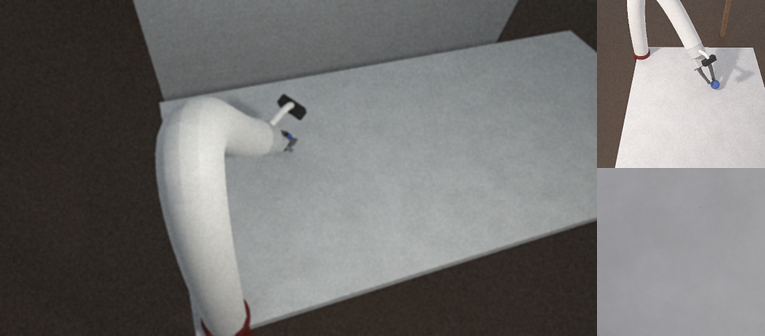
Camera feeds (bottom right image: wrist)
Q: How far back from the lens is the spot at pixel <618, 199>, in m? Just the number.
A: 0.213
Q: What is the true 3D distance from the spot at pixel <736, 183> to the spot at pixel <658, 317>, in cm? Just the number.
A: 11.3
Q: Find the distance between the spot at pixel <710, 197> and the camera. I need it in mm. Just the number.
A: 219
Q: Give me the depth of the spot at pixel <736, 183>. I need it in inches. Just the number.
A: 8.9
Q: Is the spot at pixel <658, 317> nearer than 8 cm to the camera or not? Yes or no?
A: No.
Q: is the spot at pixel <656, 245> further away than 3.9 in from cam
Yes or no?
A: Yes.
